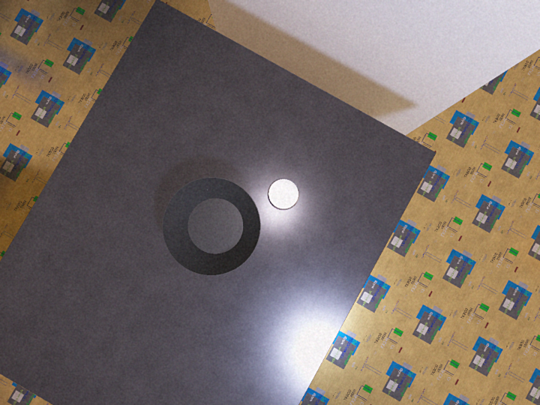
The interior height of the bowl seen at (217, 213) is 7.0 cm.
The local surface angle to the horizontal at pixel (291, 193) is 0 deg.
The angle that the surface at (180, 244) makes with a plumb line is 35 deg.
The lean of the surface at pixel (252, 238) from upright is 34 deg.
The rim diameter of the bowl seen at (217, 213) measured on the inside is 24.4 cm.
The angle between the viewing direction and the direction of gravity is 3 deg.
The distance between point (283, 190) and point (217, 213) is 18.6 cm.
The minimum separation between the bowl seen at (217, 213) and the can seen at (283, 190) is 5.4 cm.
